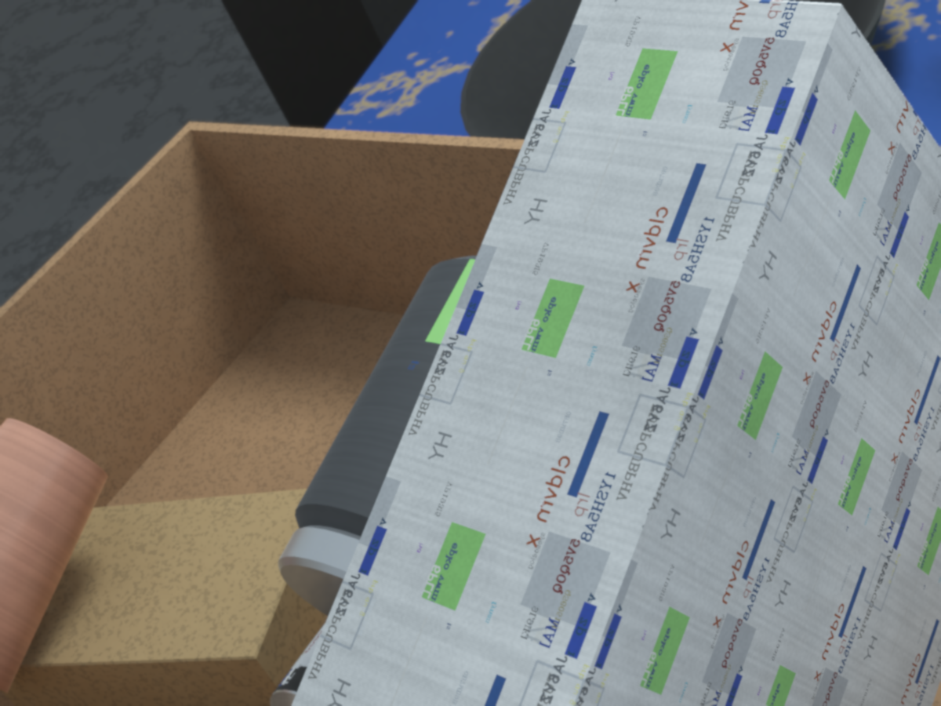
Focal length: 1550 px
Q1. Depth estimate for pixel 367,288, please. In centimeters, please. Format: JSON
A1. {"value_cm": 81.4}

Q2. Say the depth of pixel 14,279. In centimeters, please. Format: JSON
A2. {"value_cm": 306.7}

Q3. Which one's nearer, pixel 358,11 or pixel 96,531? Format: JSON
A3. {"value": "pixel 96,531"}

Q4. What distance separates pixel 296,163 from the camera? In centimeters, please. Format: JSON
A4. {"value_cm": 76.6}

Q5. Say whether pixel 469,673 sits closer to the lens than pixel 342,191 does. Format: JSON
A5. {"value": true}

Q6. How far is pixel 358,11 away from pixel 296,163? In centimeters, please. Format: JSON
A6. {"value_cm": 107.2}

